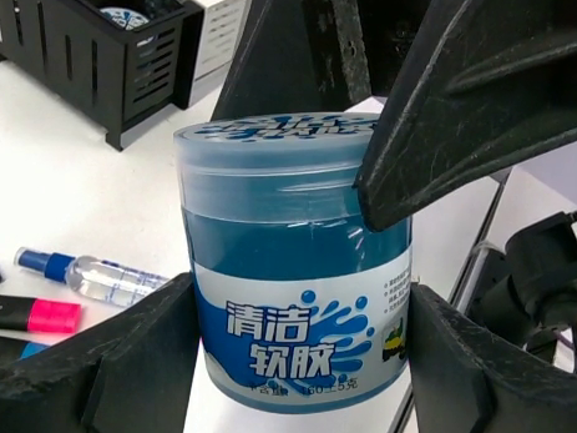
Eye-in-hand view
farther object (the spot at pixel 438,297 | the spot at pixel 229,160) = spot at pixel 438,297
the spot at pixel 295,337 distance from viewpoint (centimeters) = 12
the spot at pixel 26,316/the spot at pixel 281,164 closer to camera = spot at pixel 281,164
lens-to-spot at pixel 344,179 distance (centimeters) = 11
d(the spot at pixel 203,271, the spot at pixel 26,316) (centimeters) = 31
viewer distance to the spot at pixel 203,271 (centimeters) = 12
